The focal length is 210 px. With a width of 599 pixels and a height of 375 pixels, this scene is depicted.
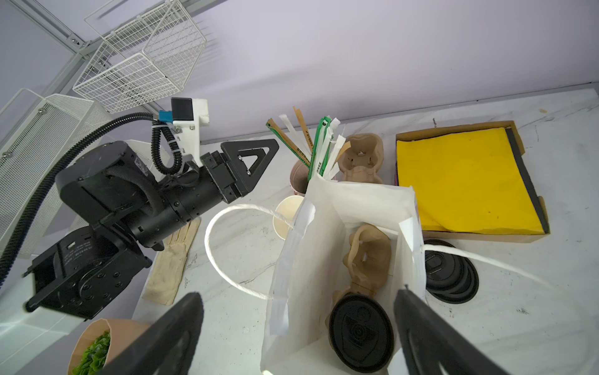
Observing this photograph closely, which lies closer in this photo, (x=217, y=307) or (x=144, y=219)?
(x=144, y=219)

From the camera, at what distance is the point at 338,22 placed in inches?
16.56

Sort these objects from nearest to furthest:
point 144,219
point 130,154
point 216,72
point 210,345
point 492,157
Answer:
point 130,154, point 144,219, point 492,157, point 210,345, point 216,72

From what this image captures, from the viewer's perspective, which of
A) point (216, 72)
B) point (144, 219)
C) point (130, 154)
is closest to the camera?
point (130, 154)

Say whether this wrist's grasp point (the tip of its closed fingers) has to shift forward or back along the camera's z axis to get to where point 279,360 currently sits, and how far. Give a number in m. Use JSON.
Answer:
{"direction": "forward", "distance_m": 0.141}

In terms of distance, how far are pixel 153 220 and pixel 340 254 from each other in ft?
1.15

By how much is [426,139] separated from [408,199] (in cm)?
30.8

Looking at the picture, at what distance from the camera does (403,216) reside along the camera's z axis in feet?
0.92

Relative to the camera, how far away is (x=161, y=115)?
0.24 m

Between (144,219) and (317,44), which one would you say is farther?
(317,44)

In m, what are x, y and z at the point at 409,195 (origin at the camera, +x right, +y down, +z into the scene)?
(0.120, 0.014, 0.222)

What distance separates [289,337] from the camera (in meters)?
0.27

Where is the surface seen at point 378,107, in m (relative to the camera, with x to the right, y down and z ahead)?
(0.234, -0.194, 0.593)

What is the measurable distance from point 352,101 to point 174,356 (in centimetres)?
61.1

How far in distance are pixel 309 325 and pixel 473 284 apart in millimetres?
284

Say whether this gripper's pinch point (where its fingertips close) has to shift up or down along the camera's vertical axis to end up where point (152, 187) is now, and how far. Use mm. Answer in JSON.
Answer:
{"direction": "up", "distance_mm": 44}

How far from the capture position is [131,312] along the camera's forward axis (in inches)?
25.43

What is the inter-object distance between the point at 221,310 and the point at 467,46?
2.552 feet

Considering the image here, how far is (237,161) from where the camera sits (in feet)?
0.86

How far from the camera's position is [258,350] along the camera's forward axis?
1.496ft

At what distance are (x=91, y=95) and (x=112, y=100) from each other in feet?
0.13

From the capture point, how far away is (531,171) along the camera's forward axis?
40.3cm

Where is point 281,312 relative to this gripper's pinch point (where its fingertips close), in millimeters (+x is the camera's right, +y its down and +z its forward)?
(-15, 92, 150)

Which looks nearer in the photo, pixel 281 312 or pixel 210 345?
pixel 281 312

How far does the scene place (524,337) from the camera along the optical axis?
12.61 inches

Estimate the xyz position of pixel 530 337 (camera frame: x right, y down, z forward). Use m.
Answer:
(0.356, 0.222, 0.318)

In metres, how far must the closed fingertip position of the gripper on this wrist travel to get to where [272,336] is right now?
0.17
